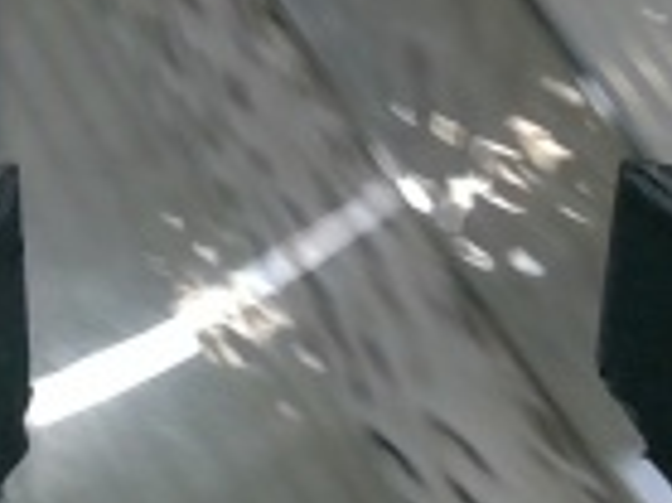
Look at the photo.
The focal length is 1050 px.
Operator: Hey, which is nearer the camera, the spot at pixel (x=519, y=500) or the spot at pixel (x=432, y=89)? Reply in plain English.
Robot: Comparing how far the spot at pixel (x=519, y=500) and the spot at pixel (x=432, y=89) are from the camera, the nearer is the spot at pixel (x=519, y=500).
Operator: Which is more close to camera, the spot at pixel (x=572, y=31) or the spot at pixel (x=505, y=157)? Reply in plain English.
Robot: Measured from the camera, the closer of the spot at pixel (x=572, y=31) and the spot at pixel (x=505, y=157) is the spot at pixel (x=505, y=157).
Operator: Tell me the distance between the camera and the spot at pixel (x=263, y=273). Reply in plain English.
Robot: From the viewpoint of this photo, the spot at pixel (x=263, y=273) is 23.7 centimeters away.
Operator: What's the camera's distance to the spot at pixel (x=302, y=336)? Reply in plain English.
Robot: In camera coordinates, the spot at pixel (x=302, y=336) has a depth of 23.5 centimeters.
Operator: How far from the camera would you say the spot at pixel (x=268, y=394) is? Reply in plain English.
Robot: The spot at pixel (x=268, y=394) has a depth from the camera of 23.0 centimeters.
